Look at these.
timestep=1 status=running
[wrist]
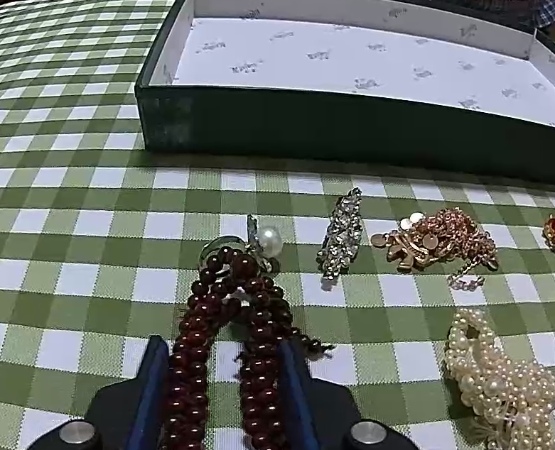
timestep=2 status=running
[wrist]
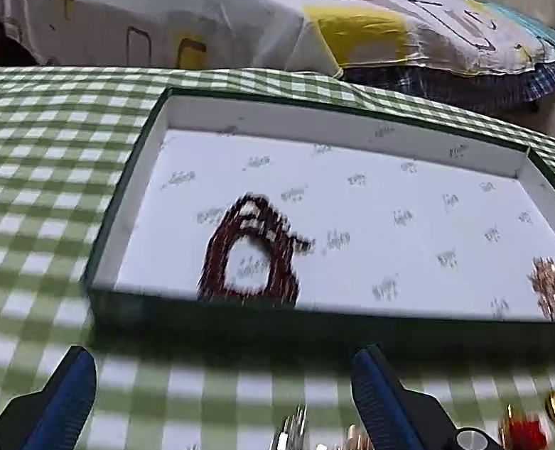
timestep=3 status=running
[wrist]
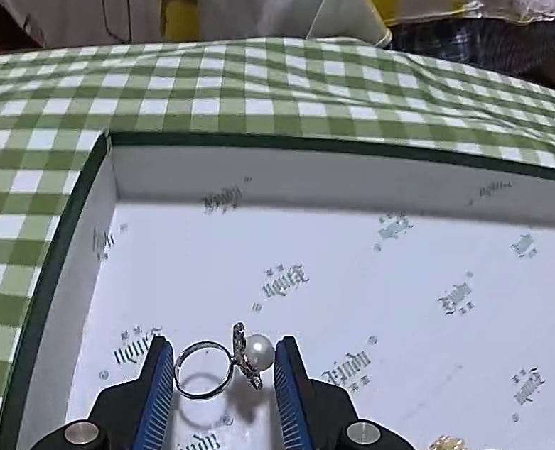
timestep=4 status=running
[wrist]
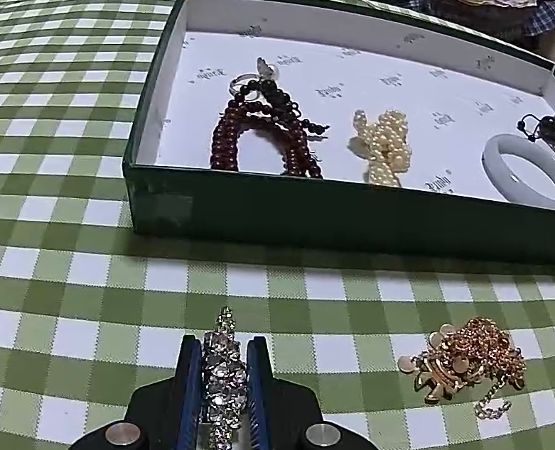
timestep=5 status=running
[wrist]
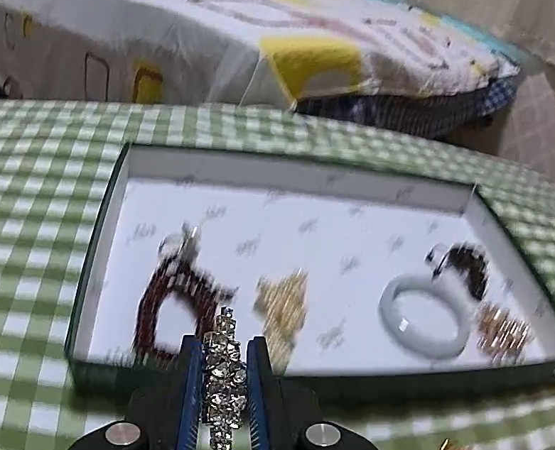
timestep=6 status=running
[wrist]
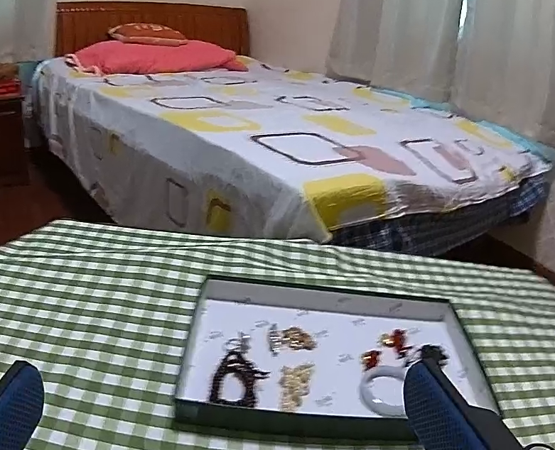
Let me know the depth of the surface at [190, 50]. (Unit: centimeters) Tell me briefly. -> Maybe 225.0 cm.
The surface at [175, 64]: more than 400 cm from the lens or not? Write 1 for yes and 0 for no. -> 0
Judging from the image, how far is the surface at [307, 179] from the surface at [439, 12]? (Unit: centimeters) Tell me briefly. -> About 152.2 cm.
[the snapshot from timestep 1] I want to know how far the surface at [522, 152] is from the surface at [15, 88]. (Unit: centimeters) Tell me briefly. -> Looks like 30.4 cm.
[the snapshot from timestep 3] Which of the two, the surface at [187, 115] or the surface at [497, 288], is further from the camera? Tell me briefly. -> The surface at [187, 115].
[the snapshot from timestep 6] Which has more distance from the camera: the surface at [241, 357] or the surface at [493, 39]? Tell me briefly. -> The surface at [493, 39] sits farther back.
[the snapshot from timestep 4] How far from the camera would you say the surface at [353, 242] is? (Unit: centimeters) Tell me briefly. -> 17.1 cm.
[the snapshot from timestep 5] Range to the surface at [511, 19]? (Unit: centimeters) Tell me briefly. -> Depth: 137.9 cm.
